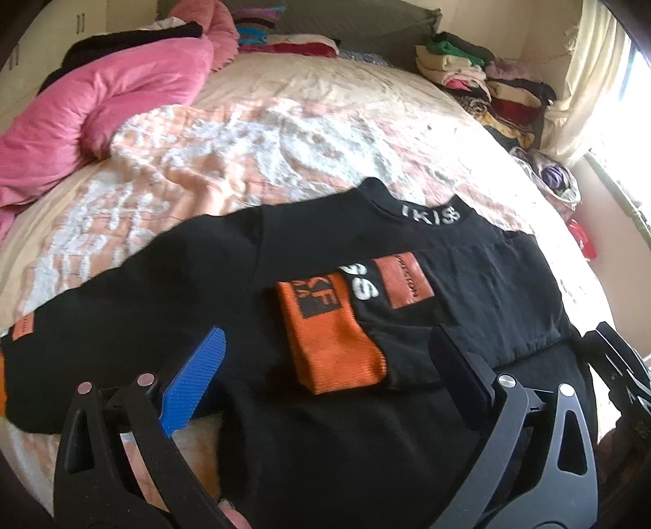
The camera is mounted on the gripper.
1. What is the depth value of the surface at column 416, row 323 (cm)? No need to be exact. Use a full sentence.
Looking through the camera, the surface at column 416, row 323 is about 18cm away.
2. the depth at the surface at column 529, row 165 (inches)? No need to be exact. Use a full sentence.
From the viewpoint of this photo, the surface at column 529, row 165 is 40in away.
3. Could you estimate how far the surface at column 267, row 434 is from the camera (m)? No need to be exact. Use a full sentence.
The estimated depth of the surface at column 267, row 434 from the camera is 0.11m.
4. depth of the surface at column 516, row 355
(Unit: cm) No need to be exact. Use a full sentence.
In this image, the depth of the surface at column 516, row 355 is roughly 17cm.
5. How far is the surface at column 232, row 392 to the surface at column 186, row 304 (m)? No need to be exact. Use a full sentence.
Measured in 3D, the distance from the surface at column 232, row 392 to the surface at column 186, row 304 is 0.07m.
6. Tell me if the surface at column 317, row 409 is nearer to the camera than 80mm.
no
